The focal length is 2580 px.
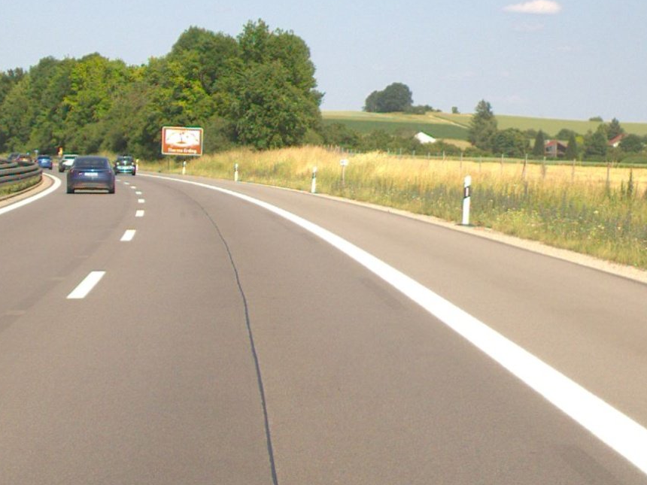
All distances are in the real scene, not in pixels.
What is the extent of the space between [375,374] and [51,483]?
5867 mm

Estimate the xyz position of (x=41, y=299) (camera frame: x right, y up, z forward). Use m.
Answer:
(-2.77, -0.56, 25.32)

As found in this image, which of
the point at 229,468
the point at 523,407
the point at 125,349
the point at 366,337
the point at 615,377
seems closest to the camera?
the point at 229,468

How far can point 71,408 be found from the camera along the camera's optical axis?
14872 millimetres

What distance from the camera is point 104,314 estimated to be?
76.2ft

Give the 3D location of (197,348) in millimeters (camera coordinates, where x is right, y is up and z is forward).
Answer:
(-934, -784, 19169)

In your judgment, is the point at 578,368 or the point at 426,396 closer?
the point at 426,396

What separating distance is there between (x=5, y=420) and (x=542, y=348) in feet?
20.1

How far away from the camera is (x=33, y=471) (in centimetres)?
1203

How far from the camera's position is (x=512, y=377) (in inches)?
670

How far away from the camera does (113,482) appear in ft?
38.1

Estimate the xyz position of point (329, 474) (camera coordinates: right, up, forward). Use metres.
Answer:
(0.03, -1.08, 12.15)

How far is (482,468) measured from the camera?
12.2m

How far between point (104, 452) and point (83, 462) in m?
0.41

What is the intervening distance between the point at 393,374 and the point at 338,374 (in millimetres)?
367

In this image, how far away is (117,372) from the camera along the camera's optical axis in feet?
56.8

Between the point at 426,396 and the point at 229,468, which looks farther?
the point at 426,396

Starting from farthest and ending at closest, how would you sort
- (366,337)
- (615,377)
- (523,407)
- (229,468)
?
(366,337)
(615,377)
(523,407)
(229,468)

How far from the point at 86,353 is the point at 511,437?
5.95 m

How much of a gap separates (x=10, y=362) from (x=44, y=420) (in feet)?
12.6

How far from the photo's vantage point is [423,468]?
40.2 feet

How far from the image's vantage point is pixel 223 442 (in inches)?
525

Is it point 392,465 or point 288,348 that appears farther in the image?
point 288,348
